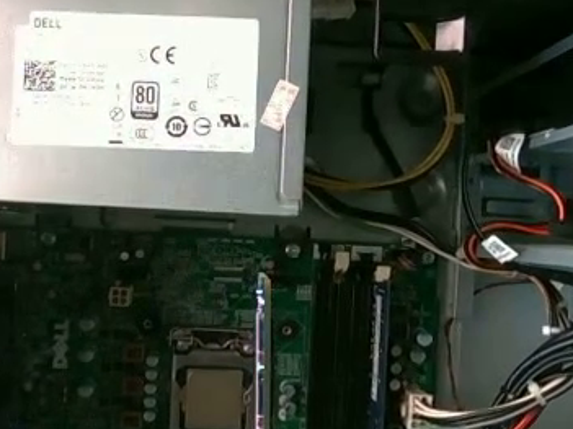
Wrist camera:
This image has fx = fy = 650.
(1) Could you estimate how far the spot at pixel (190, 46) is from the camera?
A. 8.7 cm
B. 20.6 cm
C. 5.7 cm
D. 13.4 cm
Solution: B
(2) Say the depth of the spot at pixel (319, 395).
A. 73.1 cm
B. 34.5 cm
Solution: B
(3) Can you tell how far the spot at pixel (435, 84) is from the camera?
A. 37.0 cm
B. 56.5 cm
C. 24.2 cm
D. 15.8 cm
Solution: A
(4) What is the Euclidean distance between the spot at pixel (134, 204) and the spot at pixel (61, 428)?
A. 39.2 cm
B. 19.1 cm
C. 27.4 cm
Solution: B
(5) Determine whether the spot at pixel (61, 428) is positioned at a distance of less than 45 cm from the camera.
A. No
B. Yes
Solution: B
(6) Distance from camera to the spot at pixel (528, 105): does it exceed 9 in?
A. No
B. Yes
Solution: B
